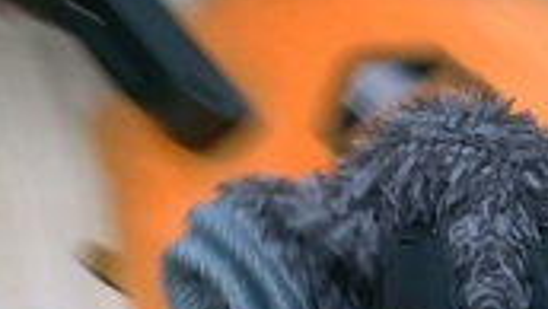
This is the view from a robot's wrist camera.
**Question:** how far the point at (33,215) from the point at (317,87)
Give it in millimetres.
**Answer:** approximately 129mm

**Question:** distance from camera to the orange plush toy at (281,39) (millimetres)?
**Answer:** approximately 164mm

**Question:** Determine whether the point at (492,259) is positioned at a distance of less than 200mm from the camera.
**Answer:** yes

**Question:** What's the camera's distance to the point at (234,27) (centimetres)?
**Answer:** approximately 16.9cm

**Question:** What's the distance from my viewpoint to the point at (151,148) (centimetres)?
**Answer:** approximately 15.9cm

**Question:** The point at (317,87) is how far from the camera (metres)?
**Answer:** approximately 0.151m

